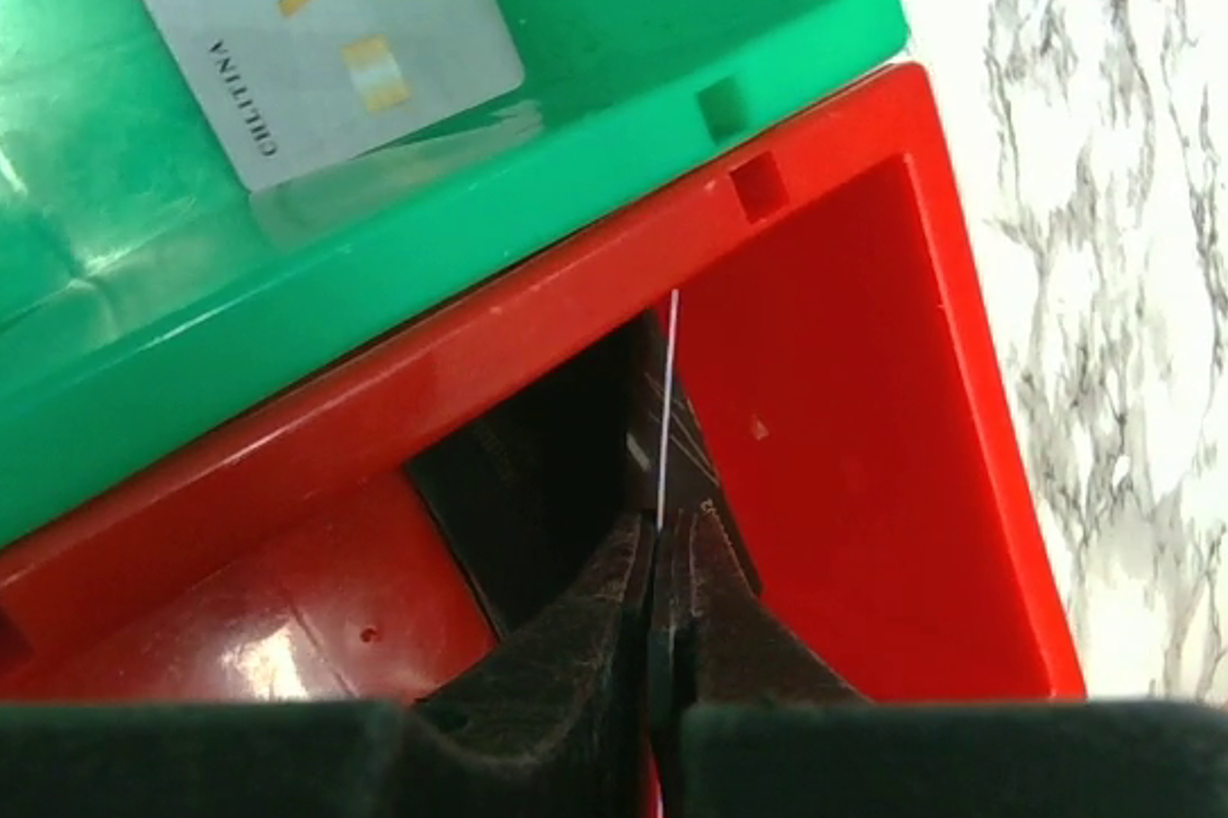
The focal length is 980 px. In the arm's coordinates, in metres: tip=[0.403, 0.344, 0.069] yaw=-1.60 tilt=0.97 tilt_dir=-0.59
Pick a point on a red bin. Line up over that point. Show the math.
Red bin: at (901, 401)
Where the gripper would land: (544, 490)
Error right in the picture ≈ 0.034 m
Error up in the picture ≈ 0.018 m
Picture right, in the arm's axes = (cos(yaw), sin(yaw)) = (cos(-1.60), sin(-1.60)) = (-0.029, -1.000)
Picture up, in the arm's axes = (-sin(yaw), cos(yaw)) = (1.000, -0.029)
Move = error right * picture right + error up * picture up = 0.034 * (-0.029, -1.000) + 0.018 * (1.000, -0.029) = (0.017, -0.035) m
New position = tip + move = (0.403, 0.344) + (0.017, -0.035) = (0.420, 0.309) m
Distance to move = sqrt(0.017^2 + (-0.035)^2) = 0.039 m
Lined up to begin with (within 0.02 m)? 0.039 >= 0.02, so no
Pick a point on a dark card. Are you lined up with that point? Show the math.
Dark card: at (523, 477)
Where the gripper would land: (544, 490)
Error right in the picture ≈ -0.003 m
Error up in the picture ≈ 0.003 m
Picture right, in the arm's axes = (cos(yaw), sin(yaw)) = (cos(-1.60), sin(-1.60)) = (-0.029, -1.000)
Picture up, in the arm's axes = (-sin(yaw), cos(yaw)) = (1.000, -0.029)
Move = error right * picture right + error up * picture up = -0.003 * (-0.029, -1.000) + 0.003 * (1.000, -0.029) = (0.003, 0.003) m
New position = tip + move = (0.403, 0.344) + (0.003, 0.003) = (0.406, 0.347) m
Distance to move = sqrt(0.003^2 + 0.003^2) = 0.004 m
Lined up (within 0.02 m)? 0.004 < 0.02, so yes
